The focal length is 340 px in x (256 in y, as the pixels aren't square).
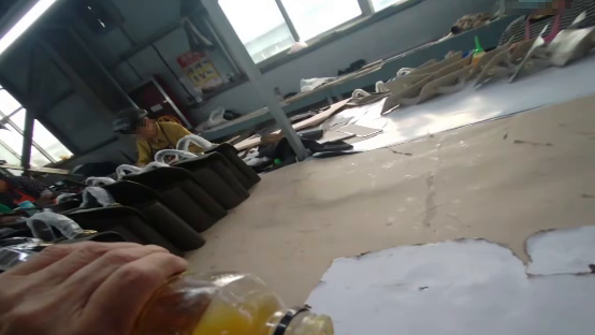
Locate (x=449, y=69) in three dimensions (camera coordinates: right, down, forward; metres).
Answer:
(0.548, -0.446, 1.420)

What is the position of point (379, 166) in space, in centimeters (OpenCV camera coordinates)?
(17.6, 0.1, 76.7)

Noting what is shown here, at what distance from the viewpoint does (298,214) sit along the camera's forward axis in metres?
0.681

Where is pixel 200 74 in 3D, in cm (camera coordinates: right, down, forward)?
(-146.2, -175.1, 589.3)

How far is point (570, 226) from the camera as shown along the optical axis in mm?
342

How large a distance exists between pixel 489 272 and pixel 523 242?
0.065 meters

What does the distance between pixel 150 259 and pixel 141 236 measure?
21.05 inches

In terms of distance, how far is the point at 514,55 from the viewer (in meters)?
1.383

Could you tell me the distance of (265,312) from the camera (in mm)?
138

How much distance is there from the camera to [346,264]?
16.40 inches

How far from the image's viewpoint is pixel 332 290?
1.203 feet

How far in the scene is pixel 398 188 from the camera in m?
0.619

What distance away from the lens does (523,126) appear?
679 millimetres

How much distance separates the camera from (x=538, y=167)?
0.501 meters

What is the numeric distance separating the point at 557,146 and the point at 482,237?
0.924 feet
